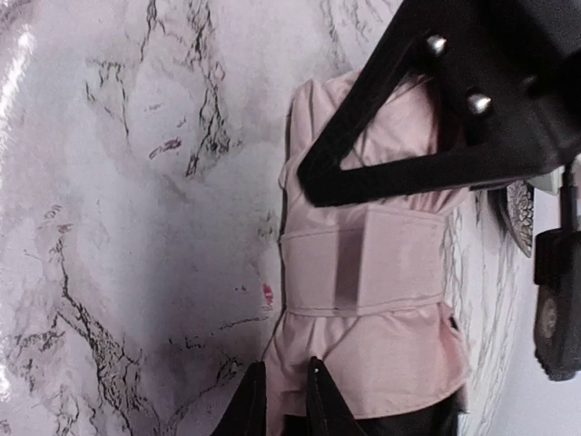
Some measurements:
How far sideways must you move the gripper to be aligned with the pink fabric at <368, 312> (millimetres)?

Right 25 mm.

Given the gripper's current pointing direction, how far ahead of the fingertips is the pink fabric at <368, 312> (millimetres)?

8 mm.

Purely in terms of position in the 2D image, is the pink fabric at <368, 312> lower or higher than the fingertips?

Higher.

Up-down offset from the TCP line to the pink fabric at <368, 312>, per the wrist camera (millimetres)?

Up 21 mm.

